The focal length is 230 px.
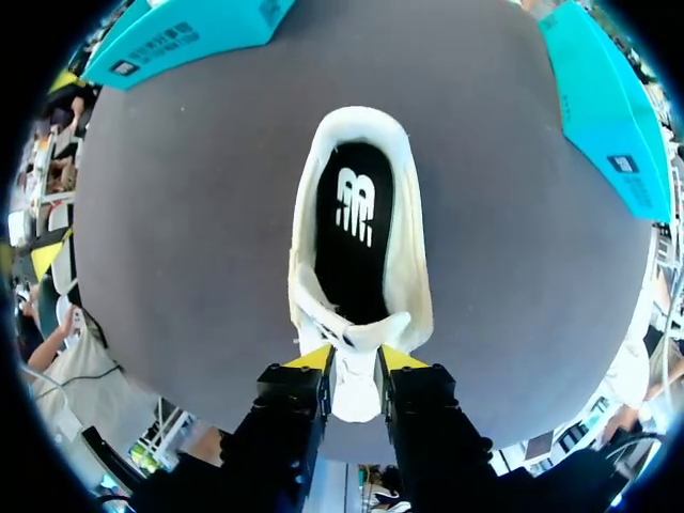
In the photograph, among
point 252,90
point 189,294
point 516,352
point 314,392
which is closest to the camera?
point 314,392

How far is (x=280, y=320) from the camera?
0.772 feet

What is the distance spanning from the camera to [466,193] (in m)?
0.203

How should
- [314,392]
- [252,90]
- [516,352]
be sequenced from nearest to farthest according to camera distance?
[314,392] → [252,90] → [516,352]

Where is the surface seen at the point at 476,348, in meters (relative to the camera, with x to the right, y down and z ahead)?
(0.154, 0.111, 0.246)

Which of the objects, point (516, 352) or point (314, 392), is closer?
point (314, 392)

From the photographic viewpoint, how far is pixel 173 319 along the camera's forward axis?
0.789 feet

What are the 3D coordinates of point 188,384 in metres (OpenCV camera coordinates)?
(-0.300, 0.216, 0.273)

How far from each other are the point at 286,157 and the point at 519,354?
0.398 m

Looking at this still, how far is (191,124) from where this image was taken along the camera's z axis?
0.590 ft

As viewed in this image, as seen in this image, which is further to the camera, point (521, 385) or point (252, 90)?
point (521, 385)

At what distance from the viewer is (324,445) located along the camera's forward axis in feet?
0.976

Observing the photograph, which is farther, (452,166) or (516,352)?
(516,352)

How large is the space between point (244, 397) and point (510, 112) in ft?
1.756

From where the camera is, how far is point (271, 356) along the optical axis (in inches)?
9.76

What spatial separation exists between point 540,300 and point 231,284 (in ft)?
1.301

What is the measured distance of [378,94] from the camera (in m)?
0.180

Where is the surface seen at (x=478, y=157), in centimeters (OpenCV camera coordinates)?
(12.8, -11.1, 19.4)

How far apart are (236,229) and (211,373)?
0.763ft

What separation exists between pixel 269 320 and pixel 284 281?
0.052m

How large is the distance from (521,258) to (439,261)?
0.112m

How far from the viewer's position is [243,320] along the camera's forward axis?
0.237m

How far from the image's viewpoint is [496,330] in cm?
24.1
